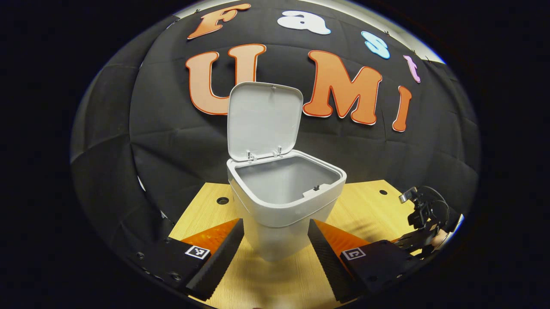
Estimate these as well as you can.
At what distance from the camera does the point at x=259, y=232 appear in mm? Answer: The estimated depth of the point at x=259, y=232 from the camera is 217 millimeters.
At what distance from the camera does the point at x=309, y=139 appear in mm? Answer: The estimated depth of the point at x=309, y=139 from the camera is 532 millimeters.
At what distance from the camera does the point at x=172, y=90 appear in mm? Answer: The estimated depth of the point at x=172, y=90 from the camera is 366 millimeters.
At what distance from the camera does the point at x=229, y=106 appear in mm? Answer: The estimated depth of the point at x=229, y=106 from the camera is 257 millimeters.
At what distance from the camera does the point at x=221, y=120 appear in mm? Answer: The estimated depth of the point at x=221, y=120 from the camera is 480 millimeters.
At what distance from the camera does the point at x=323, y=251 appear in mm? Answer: The estimated depth of the point at x=323, y=251 from the camera is 88 millimeters.
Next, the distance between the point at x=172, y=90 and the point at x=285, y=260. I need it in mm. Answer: Going straight from the point at x=172, y=90 to the point at x=285, y=260 covers 795 millimeters.
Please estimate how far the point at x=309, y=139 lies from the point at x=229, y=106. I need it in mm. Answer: The direct distance between the point at x=309, y=139 and the point at x=229, y=106 works out to 360 millimeters.
